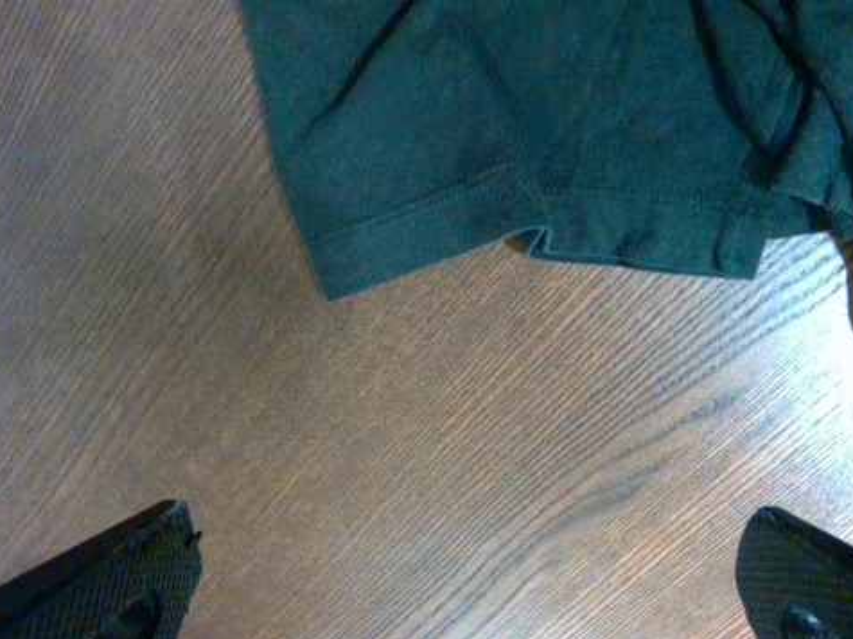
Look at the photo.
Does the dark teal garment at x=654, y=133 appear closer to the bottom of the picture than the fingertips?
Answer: No.
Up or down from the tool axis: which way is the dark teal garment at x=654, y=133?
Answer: Up.
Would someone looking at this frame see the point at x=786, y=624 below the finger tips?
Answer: Yes.
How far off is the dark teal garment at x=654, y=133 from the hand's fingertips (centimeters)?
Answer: 15.5 centimeters.
